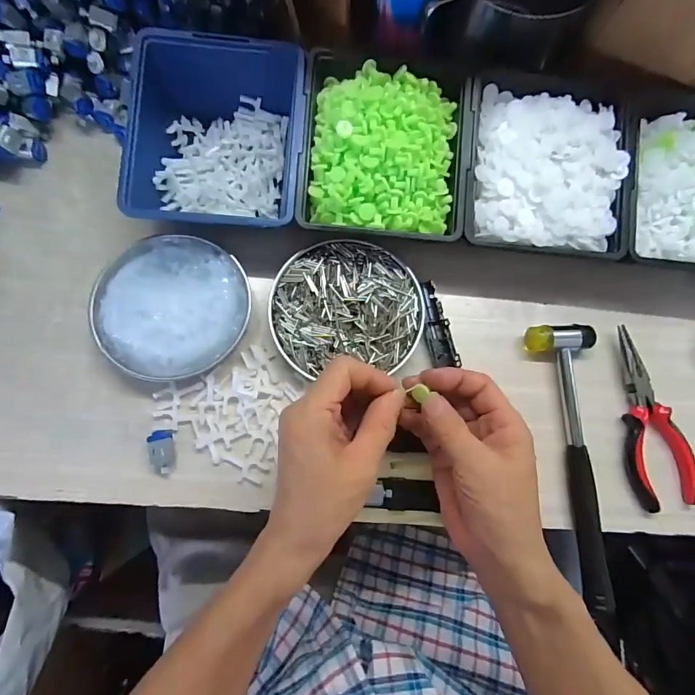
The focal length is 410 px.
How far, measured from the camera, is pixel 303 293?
35.8cm

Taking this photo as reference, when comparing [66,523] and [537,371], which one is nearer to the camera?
[537,371]

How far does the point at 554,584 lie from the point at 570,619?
0.83 inches

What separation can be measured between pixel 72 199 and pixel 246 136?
0.585 feet

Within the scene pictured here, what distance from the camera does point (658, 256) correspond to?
1.210 feet

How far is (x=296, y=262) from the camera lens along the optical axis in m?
0.368

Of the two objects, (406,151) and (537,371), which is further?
(537,371)

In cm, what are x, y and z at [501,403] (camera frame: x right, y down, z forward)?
(10.7, 3.9, 28.3)

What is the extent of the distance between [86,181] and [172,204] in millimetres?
92

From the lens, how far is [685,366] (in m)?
0.396

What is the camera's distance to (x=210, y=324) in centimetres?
35.5

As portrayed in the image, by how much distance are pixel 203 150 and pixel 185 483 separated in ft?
1.022

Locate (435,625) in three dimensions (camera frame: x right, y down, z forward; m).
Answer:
(0.084, 0.268, 0.392)

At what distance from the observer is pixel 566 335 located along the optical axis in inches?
14.60

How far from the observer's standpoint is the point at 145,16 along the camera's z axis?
1.344ft

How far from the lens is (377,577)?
0.437 m

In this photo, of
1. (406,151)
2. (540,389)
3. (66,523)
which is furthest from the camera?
(66,523)

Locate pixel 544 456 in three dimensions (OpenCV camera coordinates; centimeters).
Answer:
(18.0, 10.0, 37.1)

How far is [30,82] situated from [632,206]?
55.7 centimetres

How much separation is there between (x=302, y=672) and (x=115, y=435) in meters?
0.250

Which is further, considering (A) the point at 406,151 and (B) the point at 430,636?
(B) the point at 430,636

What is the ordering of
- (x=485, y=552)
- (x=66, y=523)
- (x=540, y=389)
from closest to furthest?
(x=485, y=552) < (x=540, y=389) < (x=66, y=523)

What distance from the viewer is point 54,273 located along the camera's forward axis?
378 mm
